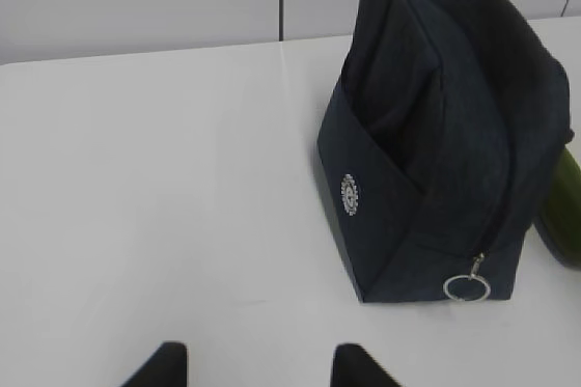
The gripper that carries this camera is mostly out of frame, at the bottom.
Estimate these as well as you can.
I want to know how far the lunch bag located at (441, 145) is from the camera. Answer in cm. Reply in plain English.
The distance between the lens and the lunch bag located at (441, 145) is 30.3 cm.
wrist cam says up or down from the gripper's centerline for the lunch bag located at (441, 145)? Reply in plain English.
To face the lunch bag located at (441, 145) head-on, the arm should shift in its camera frame up.
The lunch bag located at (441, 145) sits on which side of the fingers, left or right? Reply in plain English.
Aligning the TCP with the lunch bag located at (441, 145) requires a shift to the right.
